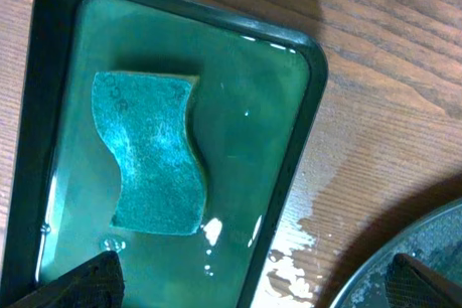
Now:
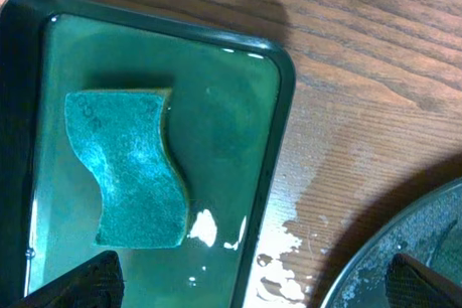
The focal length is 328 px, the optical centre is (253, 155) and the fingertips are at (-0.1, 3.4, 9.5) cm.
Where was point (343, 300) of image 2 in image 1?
[352, 303]
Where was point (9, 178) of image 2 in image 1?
[32, 152]
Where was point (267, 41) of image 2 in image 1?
[300, 36]
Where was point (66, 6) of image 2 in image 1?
out of view
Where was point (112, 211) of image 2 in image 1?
[130, 194]
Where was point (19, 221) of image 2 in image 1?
[38, 196]
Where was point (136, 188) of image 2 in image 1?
[157, 173]
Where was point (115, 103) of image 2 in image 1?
[143, 85]
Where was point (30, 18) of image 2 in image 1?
out of view
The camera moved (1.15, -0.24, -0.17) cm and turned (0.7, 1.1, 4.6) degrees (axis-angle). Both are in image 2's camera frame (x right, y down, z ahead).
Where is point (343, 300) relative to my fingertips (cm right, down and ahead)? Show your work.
Match in image 1: (352, 303)
Lens distortion: small
Without the rotation = (352, 303) rotated by (-0.7, -1.1, -4.6) degrees = (357, 299)
Shift in x = 357 - 343 = 14 px
Pixels from centre = 357 - 253 = 104 px
Depth = (focal length * move right - pixels from centre * move ahead) / shift = (328 * 1.15 - 104 * (-0.17)) / 14 = (377.2 - (-17.68)) / 14 = 394.88 / 14 = 28.2 cm
Right of the camera = (x - centre x) * depth / focal length = (343 - 253) * 28.2 / 328 = 7.7 cm
Down from the camera = (y - centre y) * depth / focal length = (300 - 155) * 28.2 / 328 = 12.5 cm
From the fingertips = (right, down, depth) - fingertips = (7.7, 12.5, 28.2) - (-0.1, 3.4, 9.5) = (7.8, 9.1, 18.7) cm
Is that point where the fingertips would close? no
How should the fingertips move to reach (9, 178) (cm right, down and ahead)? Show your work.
Match in image 1: (32, 152)
Lens distortion: small
Without the rotation = (32, 152) rotated by (-0.7, -1.1, -4.6) degrees = (23, 174)
Shift in x = 23 - 9 = 14 px
Pixels from centre = 23 - 253 = -230 px
Depth = (focal length * move right - pixels from centre * move ahead) / shift = (328 * 1.15 - (-230) * (-0.17)) / 14 = (377.2 - 39.1) / 14 = 338.1 / 14 = 24.2 cm
Right of the camera ≈ -18.3 cm
Down from the camera ≈ 1.7 cm
From the fingertips = (right, down, depth) - fingertips = (-18.3, 1.7, 24.2) - (-0.1, 3.4, 9.5) = (-18.2, -1.7, 14.7) cm
Is that point where the fingertips would close? no
